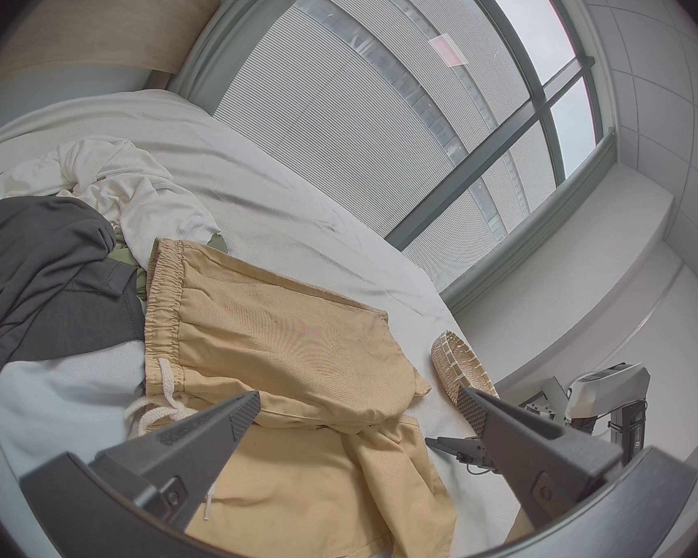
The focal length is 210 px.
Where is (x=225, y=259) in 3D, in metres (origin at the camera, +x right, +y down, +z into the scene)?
(-0.169, -0.027, 0.265)

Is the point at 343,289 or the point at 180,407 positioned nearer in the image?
the point at 180,407

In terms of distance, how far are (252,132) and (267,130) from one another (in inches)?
2.89

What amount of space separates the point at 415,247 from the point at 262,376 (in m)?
1.466

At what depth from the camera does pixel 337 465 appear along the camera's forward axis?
19.0 cm

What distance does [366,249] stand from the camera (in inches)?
34.00

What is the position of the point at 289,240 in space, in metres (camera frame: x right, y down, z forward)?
(-0.132, -0.086, 0.462)

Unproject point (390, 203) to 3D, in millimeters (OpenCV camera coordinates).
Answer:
(274, -506, 1351)

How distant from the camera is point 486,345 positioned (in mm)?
1614

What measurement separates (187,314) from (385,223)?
1.418 metres

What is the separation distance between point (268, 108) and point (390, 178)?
79.8 cm

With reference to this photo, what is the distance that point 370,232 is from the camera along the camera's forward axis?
1.209 m

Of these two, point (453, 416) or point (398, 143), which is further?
point (398, 143)

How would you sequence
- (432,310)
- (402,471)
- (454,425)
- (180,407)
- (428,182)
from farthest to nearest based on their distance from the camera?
(428,182) > (432,310) > (454,425) > (402,471) > (180,407)

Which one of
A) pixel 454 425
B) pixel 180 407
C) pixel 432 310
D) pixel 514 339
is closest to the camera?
pixel 180 407

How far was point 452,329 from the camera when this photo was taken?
38.96 inches

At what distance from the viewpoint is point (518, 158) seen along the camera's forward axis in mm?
1138

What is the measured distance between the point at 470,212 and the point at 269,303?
155.4 cm

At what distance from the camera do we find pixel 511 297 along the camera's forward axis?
161.8cm

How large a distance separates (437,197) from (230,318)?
4.789 feet

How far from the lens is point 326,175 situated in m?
1.138

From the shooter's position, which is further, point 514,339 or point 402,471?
point 514,339

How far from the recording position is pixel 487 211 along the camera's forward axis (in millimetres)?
1382
